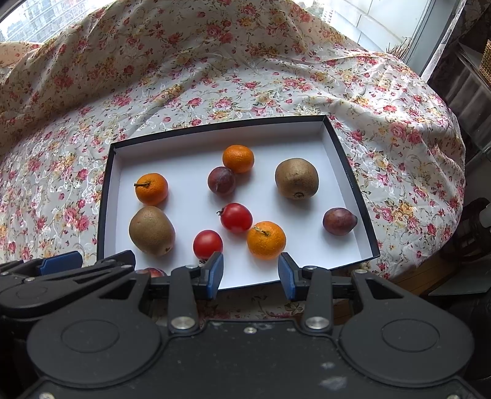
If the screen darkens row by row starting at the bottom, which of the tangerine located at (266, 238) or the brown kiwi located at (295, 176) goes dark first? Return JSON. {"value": "the tangerine"}
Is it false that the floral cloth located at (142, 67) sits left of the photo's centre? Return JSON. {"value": "no"}
